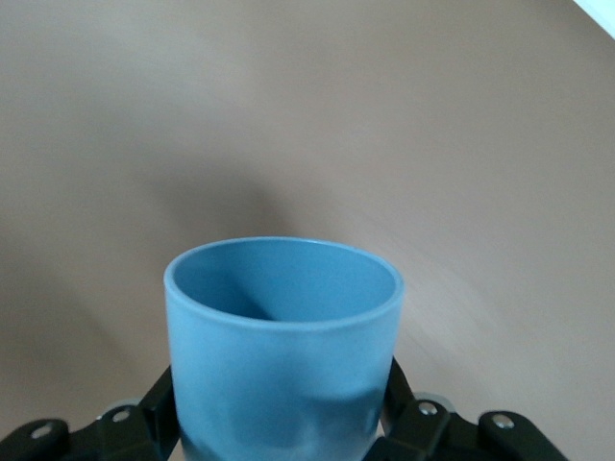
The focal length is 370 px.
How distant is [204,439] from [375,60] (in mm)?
272

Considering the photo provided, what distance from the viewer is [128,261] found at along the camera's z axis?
29.3cm

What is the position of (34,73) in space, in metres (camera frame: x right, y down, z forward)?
(-0.218, -0.125, 0.291)

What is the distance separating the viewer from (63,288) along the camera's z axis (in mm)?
295

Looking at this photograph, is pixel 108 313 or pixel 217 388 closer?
pixel 217 388

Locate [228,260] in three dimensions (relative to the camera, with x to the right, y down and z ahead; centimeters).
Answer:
(-3.3, 1.2, 15.2)

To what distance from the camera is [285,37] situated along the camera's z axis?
0.935 feet

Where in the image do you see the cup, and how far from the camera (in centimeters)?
(282, 346), 9.5 centimeters

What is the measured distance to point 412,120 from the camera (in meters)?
0.283

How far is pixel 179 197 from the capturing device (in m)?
0.291

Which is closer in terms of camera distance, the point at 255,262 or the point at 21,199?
the point at 255,262

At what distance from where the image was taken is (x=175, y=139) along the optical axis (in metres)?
0.290

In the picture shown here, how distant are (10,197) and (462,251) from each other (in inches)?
14.16

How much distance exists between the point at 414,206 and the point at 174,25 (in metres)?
0.233

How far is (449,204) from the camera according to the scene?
0.932ft

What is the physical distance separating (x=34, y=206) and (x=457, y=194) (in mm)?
334

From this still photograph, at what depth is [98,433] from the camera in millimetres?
102
